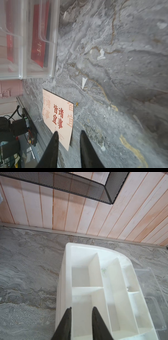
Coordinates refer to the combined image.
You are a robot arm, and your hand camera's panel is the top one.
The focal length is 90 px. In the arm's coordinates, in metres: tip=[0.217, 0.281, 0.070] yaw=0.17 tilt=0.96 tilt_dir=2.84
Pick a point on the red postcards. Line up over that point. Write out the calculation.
Red postcards: at (38, 38)
Going straight down, the gripper lands at: (103, 119)
Offset right in the picture ≈ -0.131 m
Offset up in the picture ≈ 0.129 m
Picture right, in the arm's axes = (cos(yaw), sin(yaw)) = (cos(0.17), sin(0.17)) = (0.986, 0.169)
Picture up, in the arm's axes = (-sin(yaw), cos(yaw)) = (-0.169, 0.986)
Move = offset right × picture right + offset up × picture up = -0.131 × (0.986, 0.169) + 0.129 × (-0.169, 0.986) = (-0.151, 0.105) m
Goal = tip + move = (0.217, 0.281) + (-0.151, 0.105) = (0.066, 0.386) m
Distance to move = √((-0.151)² + 0.105²) = 0.184 m
Lined up to begin with (within 0.02 m)? 0.184 ≥ 0.02, so no
